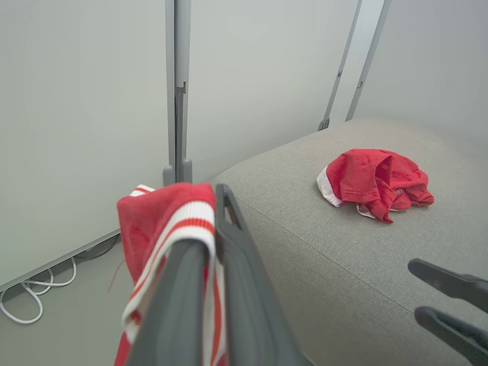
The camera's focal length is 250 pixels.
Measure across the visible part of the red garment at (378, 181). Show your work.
Actual size ≈ 20.8 cm
Edges: (333, 161), (427, 204)
Size in the image = √((427 - 333)² + (204 - 161)²) = 103 px
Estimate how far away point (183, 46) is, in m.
0.69
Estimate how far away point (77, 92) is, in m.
0.55
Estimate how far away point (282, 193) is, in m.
0.53
